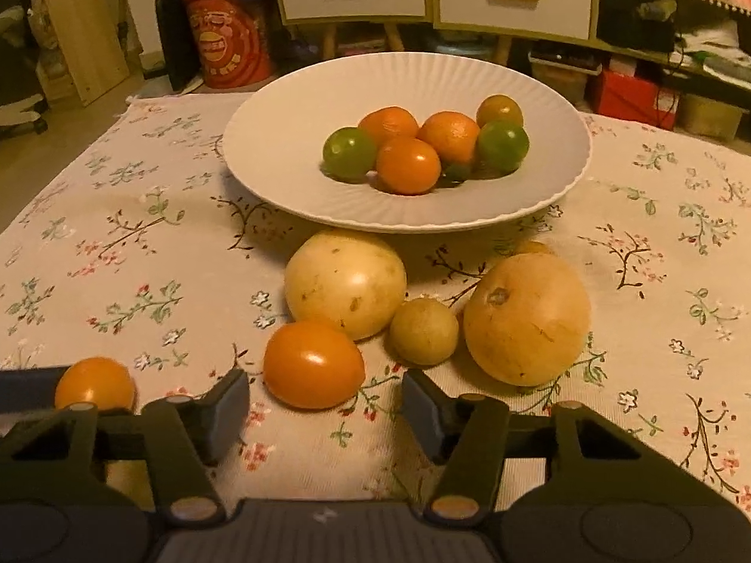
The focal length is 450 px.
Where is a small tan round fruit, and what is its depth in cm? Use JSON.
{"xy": [424, 332], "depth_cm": 16.4}
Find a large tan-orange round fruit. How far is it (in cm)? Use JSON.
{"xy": [527, 319], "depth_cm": 13.9}
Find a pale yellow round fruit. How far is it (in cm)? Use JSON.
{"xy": [345, 284], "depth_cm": 16.9}
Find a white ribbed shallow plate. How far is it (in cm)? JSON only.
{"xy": [280, 134], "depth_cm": 26.4}
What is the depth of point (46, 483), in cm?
5.4
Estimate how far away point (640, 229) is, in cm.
20.3
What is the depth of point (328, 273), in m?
0.172
